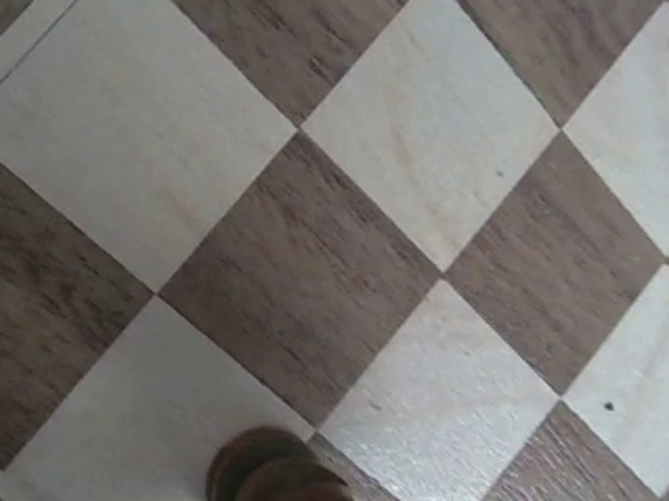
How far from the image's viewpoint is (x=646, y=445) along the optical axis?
0.459 feet

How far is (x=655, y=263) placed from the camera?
138mm

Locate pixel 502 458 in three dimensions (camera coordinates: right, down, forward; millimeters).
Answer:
(27, 33, 129)

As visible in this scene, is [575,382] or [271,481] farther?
[575,382]

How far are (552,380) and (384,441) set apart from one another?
0.03 meters

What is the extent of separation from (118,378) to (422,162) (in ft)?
0.17

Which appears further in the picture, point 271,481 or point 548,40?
point 548,40

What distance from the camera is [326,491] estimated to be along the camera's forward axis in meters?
0.09

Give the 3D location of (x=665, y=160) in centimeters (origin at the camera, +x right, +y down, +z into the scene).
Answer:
(5.4, -1.5, 13.7)

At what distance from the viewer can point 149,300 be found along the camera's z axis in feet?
0.35

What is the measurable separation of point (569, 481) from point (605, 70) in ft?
0.22

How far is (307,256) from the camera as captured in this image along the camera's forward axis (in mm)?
116

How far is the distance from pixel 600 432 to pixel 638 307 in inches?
0.87

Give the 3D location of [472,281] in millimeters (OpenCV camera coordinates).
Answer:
(21, 5, 125)

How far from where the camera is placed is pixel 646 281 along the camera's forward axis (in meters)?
0.14

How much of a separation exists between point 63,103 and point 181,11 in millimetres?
19

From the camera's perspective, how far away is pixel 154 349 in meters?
0.11

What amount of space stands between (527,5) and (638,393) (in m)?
0.07

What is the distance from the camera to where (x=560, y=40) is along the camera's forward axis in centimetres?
12.9

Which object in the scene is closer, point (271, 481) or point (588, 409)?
point (271, 481)

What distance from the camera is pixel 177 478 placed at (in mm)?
111
